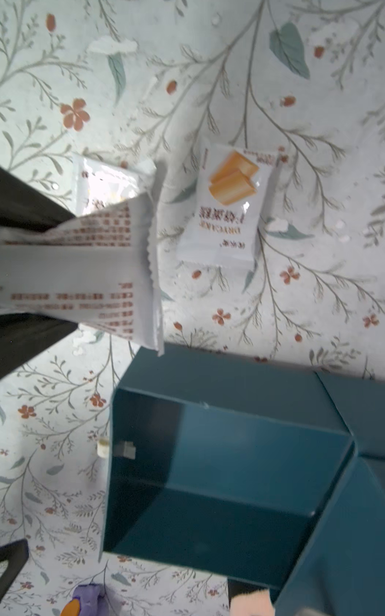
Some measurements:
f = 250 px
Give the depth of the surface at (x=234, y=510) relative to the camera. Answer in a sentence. The distance between the lens and the surface at (x=234, y=510) is 28.7 cm.
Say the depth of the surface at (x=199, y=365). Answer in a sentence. The surface at (x=199, y=365) appears at a camera distance of 20.0 cm.
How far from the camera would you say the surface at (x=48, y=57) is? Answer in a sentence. From the look of it, the surface at (x=48, y=57) is 14.0 cm from the camera.
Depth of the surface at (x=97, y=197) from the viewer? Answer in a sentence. The distance from the camera to the surface at (x=97, y=197) is 16.0 cm.
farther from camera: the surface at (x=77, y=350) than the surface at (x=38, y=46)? Yep.
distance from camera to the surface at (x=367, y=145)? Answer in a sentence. The surface at (x=367, y=145) sits 14.6 cm from the camera.
